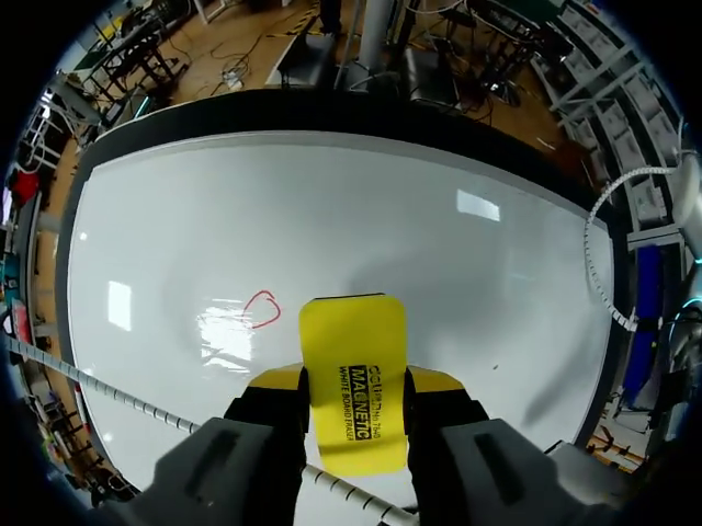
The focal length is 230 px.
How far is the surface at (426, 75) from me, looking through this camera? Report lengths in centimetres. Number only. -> 68.0
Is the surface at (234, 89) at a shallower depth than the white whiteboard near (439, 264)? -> No.
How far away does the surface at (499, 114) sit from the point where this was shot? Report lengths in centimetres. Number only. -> 105.6
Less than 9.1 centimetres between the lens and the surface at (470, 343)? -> No.
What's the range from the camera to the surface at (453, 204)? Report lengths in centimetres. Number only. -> 17.9
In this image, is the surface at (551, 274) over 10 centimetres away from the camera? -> Yes.
